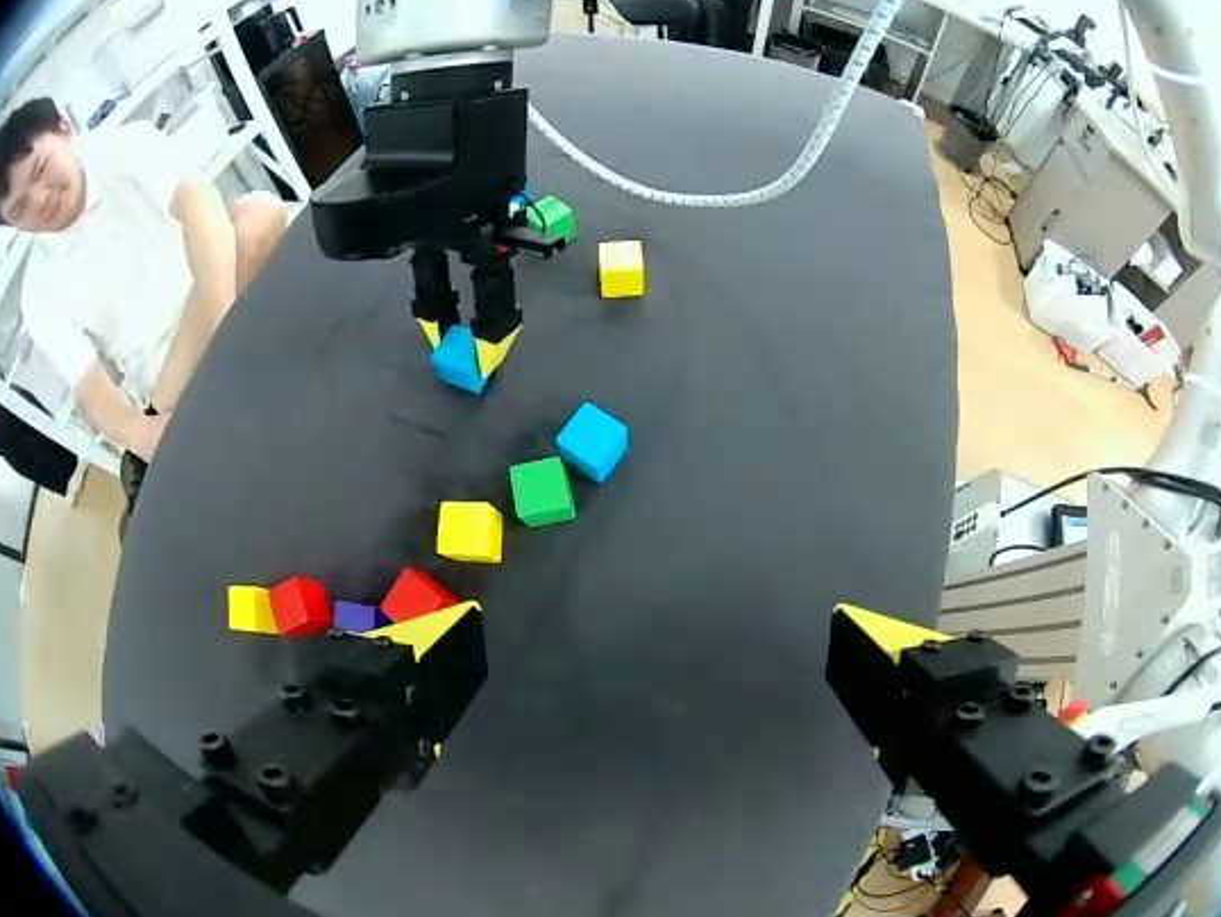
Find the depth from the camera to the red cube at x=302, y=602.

roughly 0.220 m

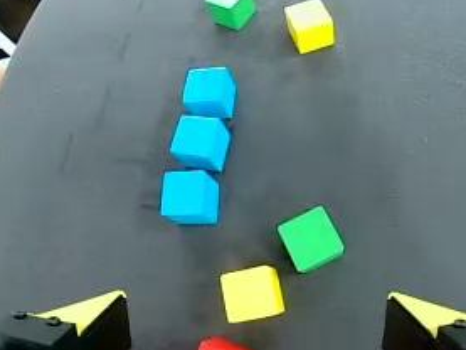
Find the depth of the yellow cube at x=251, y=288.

roughly 0.200 m

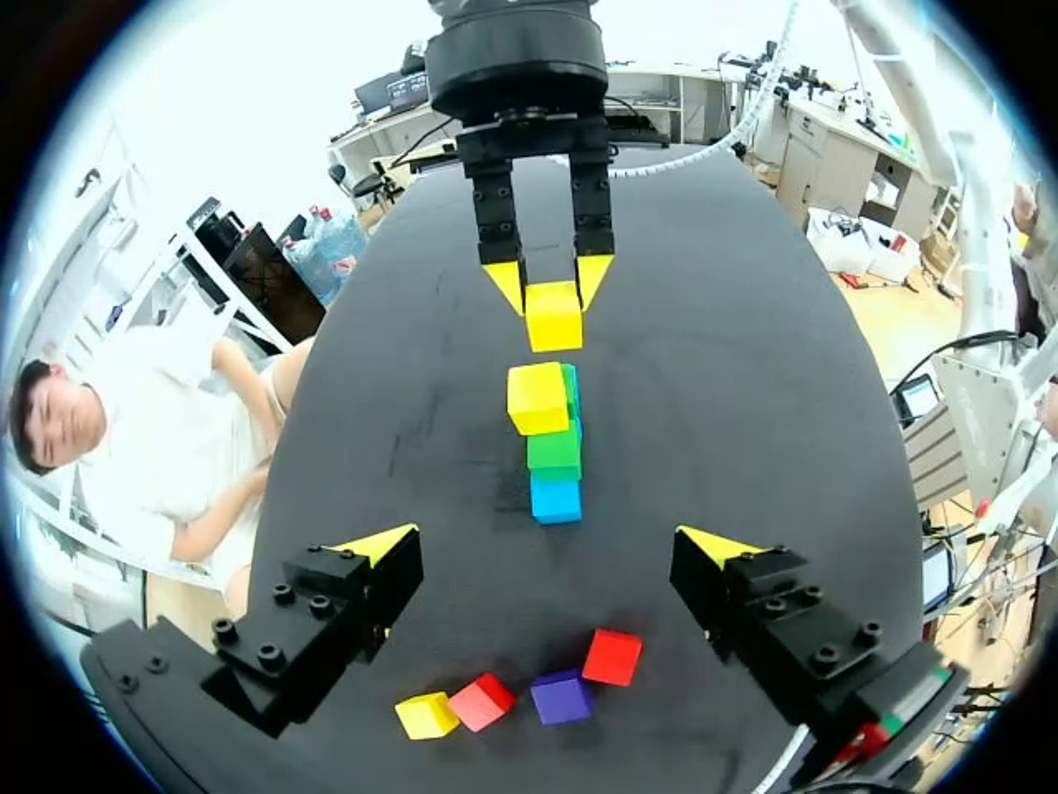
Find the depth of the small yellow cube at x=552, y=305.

roughly 0.192 m

